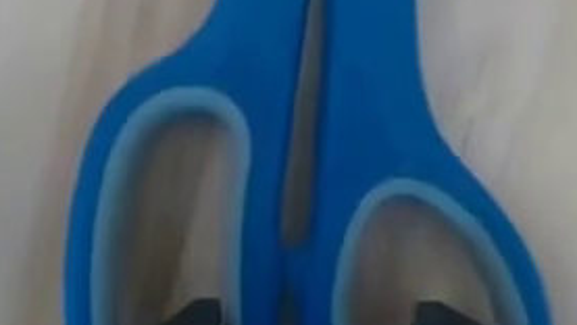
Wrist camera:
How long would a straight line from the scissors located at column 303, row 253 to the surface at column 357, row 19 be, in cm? 3.6 centimetres
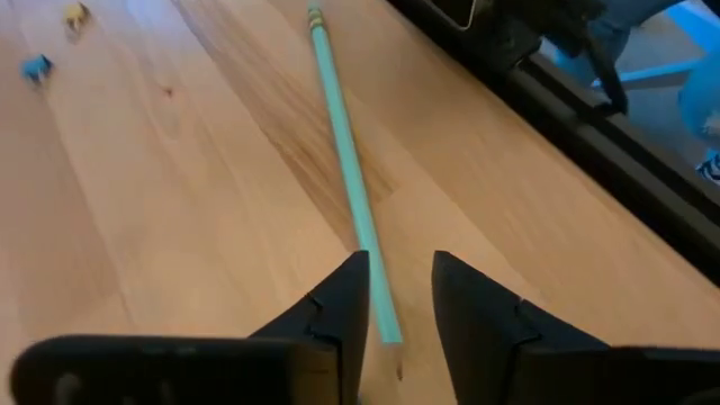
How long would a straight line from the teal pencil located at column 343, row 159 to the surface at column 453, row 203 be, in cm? 5.3 centimetres
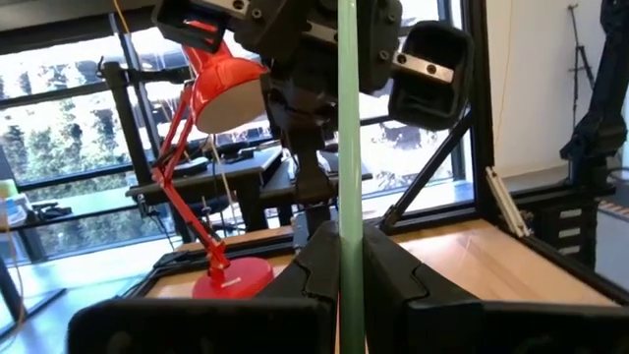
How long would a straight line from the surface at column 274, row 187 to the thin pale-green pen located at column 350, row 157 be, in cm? 92.7 centimetres
